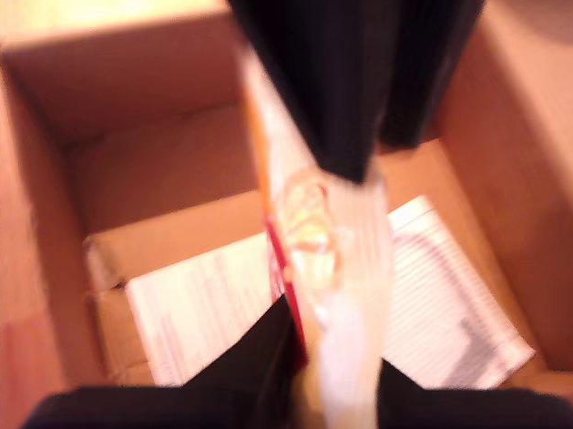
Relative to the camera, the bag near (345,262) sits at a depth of 0.077 metres.
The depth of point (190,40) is 0.170 metres.
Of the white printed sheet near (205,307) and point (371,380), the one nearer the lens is point (371,380).
